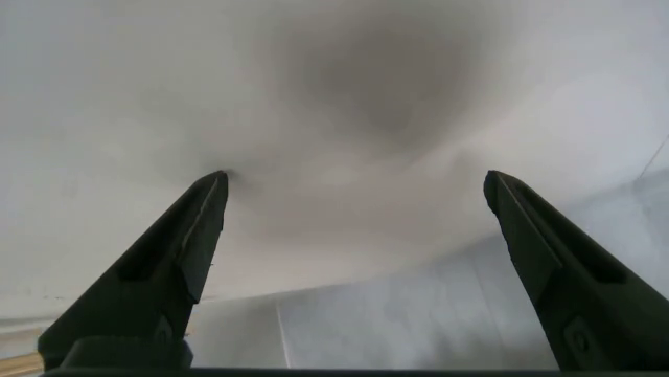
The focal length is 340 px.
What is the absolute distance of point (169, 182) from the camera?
0.439 ft
